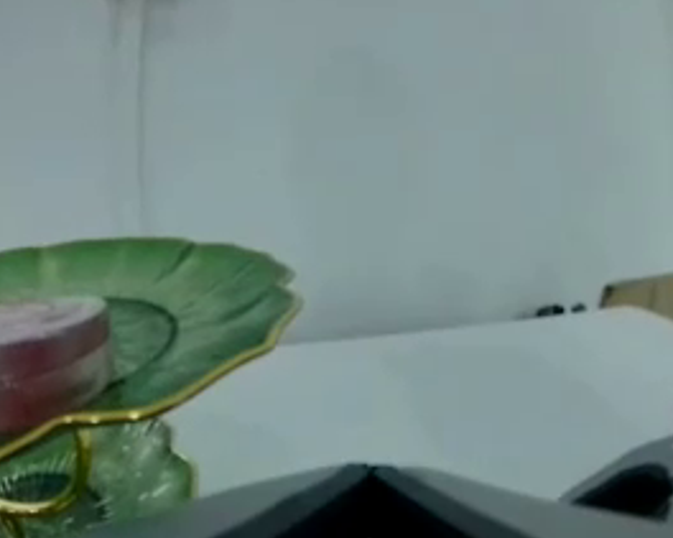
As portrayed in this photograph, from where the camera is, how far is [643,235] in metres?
0.913

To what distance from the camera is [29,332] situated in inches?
3.53

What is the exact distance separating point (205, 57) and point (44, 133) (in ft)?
0.734

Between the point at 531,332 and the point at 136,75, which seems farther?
the point at 531,332

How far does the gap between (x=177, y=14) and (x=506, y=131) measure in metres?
0.558

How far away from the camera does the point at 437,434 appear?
325 millimetres

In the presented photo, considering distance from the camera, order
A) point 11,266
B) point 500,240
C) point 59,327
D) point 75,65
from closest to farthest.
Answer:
1. point 59,327
2. point 11,266
3. point 75,65
4. point 500,240

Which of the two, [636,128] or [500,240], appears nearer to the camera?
[500,240]

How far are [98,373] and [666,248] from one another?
56.94 inches

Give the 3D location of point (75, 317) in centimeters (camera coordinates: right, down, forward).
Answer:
(-8.0, 1.4, 10.5)

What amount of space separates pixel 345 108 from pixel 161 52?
25.8 centimetres

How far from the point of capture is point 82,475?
0.161 m

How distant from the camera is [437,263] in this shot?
2.166 ft

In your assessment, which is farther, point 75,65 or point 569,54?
point 569,54

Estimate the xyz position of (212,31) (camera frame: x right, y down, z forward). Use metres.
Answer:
(-0.162, -0.307, 0.444)

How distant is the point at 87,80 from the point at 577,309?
1009mm

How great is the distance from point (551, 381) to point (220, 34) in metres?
0.601

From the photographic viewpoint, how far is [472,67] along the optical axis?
58.1 centimetres

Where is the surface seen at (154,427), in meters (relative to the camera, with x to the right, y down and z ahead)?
(-0.134, 0.114, 0.255)

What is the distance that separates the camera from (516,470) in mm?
279

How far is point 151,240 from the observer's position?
8.94 inches

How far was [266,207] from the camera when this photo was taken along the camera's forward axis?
1.748 ft

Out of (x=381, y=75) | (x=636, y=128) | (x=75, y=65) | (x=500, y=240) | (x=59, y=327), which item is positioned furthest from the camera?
(x=636, y=128)
